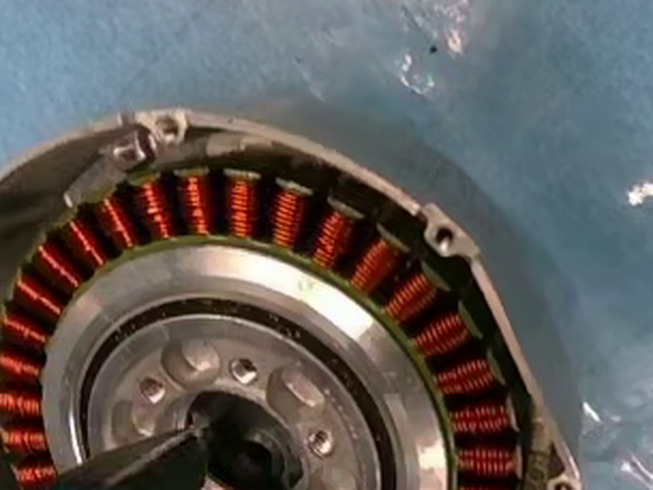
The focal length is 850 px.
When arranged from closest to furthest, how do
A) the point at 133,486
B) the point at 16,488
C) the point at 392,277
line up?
1. the point at 133,486
2. the point at 392,277
3. the point at 16,488

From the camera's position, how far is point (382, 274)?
0.109 m

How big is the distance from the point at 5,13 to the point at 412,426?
9.2 centimetres

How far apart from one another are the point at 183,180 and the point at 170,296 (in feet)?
0.051

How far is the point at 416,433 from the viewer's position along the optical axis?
0.367 ft

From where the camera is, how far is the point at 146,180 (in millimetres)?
113

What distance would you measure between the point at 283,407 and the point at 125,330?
24 millimetres

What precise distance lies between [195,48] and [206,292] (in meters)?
0.044

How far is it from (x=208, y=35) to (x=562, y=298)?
6.8 cm

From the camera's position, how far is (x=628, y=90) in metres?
0.123

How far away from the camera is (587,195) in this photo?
127 millimetres

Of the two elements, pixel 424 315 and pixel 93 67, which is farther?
pixel 93 67

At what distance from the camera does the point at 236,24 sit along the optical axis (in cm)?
13.4

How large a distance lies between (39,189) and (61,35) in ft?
0.111

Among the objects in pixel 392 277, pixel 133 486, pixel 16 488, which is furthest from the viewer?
pixel 16 488

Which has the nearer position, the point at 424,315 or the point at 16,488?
the point at 424,315

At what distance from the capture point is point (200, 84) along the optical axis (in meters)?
0.138

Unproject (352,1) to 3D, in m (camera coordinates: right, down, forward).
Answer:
(0.004, -0.035, 0.129)

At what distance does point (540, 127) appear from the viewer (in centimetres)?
12.7

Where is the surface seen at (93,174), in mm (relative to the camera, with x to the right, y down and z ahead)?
(-31, -9, 117)

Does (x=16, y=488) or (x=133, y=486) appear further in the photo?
(x=16, y=488)

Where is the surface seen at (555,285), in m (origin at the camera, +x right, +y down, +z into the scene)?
(0.036, 0.007, 0.131)

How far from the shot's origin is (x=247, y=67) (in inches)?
5.33
